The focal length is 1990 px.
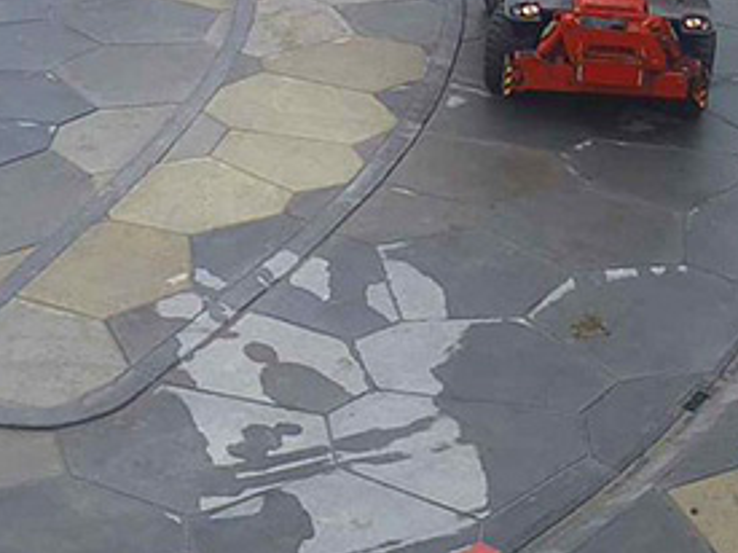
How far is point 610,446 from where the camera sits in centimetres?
1604

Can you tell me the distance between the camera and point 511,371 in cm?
1705

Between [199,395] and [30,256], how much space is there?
9.70ft

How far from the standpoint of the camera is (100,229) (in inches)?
746

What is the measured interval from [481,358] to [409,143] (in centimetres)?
464

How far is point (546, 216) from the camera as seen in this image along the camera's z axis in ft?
65.3

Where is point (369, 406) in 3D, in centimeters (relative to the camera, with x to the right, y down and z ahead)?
(-1, 105, 1634)

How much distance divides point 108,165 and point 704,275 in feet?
20.1

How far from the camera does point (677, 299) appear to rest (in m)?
18.6

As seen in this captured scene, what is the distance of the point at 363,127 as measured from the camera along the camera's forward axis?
855 inches

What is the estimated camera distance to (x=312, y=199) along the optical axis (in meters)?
19.9

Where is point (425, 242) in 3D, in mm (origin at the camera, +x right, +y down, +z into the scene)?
(536, -328, 19152)

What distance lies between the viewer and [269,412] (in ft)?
53.1

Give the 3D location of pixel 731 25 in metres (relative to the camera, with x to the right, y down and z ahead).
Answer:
(4.80, -3.34, 26.46)

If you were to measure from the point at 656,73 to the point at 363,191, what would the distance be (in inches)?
152

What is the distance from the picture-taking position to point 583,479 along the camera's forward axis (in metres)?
15.6
